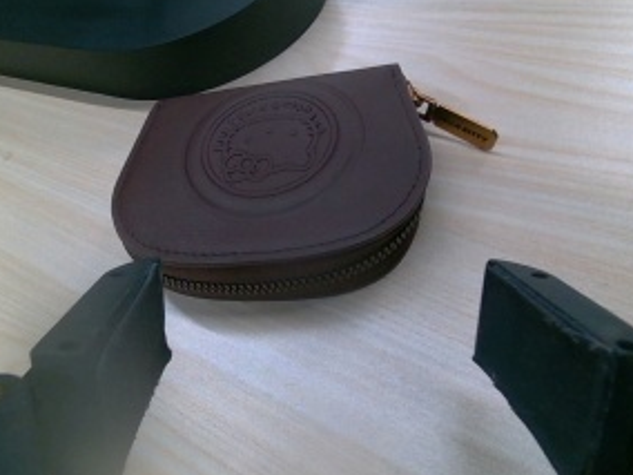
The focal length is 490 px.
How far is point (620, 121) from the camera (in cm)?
16.8
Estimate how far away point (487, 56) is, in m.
0.201
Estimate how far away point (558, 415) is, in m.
0.076
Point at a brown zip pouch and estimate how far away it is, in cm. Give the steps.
Location: (270, 190)
Edges: (113, 216), (429, 169)
Size in pixels = √((429 - 113)² + (216 - 169)²) = 319 px
Physical size ≈ 10.5 cm
Distance from the camera = focal length × physical size / size in pixels = 490 × 10.5 / 319 = 16.1 cm
